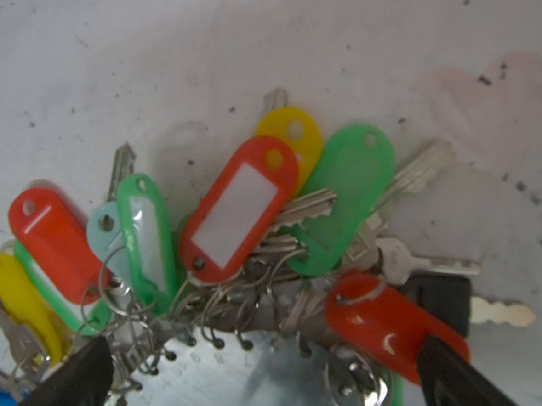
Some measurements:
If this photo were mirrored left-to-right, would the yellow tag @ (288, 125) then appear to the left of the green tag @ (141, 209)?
yes
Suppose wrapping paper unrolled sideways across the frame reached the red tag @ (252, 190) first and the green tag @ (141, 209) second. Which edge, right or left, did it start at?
right
